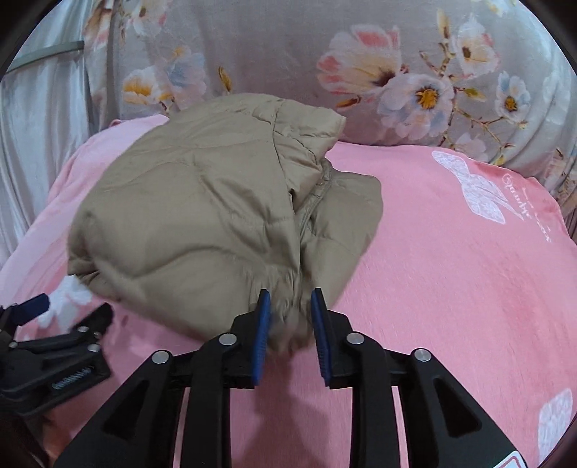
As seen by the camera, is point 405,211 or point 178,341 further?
point 405,211

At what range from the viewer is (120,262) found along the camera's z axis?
11.1cm

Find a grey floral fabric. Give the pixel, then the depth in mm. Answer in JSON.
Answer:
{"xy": [274, 58], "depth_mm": 349}

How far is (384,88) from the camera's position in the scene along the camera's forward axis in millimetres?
364

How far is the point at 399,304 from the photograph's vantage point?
0.563ft

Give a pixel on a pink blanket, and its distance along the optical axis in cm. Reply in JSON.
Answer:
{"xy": [451, 274], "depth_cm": 19.2}

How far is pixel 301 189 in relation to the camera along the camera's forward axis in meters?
0.165

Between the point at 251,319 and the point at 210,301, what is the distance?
31 millimetres

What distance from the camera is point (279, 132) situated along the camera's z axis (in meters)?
0.193

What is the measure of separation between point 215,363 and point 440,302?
19.6 cm

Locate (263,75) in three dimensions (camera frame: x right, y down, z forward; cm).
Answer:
(-5.9, -36.6, 39.0)

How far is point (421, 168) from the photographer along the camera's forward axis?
14.81 inches

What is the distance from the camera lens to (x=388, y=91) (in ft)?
1.210

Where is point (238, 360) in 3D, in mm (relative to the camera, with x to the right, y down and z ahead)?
(-18, 41, 67)

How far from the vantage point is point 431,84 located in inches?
13.12

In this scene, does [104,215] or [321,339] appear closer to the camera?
[321,339]

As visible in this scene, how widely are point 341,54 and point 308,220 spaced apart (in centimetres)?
39.4

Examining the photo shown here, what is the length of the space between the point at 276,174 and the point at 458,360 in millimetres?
209

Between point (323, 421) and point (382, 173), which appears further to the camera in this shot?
point (382, 173)
